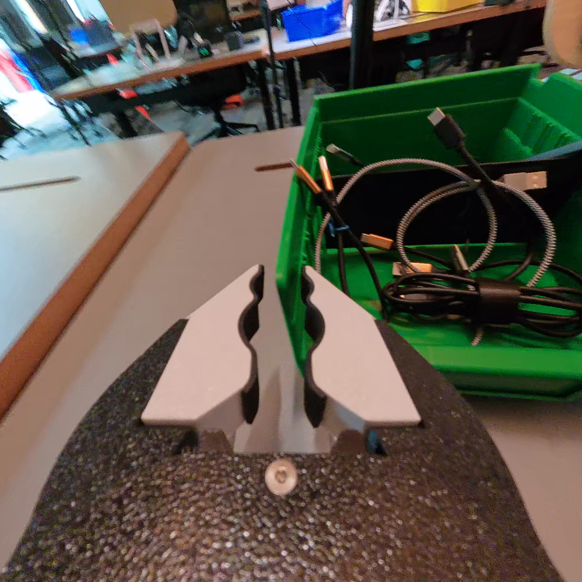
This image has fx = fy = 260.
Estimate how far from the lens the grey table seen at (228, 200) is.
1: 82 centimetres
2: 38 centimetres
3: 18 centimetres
2
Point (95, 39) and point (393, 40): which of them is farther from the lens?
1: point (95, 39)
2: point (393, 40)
1
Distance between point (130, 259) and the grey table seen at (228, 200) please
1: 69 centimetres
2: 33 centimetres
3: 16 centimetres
3
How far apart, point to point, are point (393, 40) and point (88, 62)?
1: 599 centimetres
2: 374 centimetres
2
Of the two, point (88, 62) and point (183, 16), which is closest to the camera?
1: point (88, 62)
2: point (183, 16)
2
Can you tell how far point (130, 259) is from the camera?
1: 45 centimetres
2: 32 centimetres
2
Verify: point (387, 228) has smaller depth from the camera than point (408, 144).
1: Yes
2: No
1
